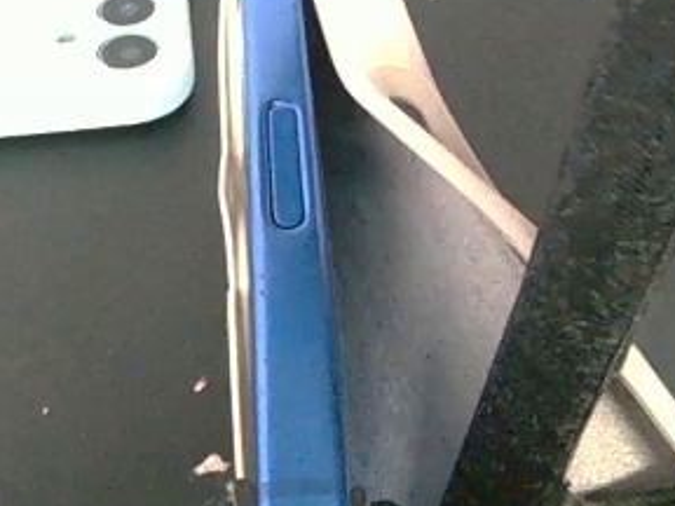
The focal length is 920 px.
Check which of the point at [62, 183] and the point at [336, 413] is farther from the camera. The point at [62, 183] is more distant.
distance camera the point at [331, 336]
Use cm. Estimated at 8.8 cm.
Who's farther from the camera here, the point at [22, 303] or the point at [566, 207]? Probably the point at [22, 303].
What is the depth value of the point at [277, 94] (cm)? Around 10.3 cm.
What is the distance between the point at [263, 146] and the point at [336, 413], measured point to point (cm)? It's about 3.2 cm.
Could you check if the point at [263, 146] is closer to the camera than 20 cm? yes
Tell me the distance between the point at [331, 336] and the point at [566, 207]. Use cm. They're about 2.6 cm apart.
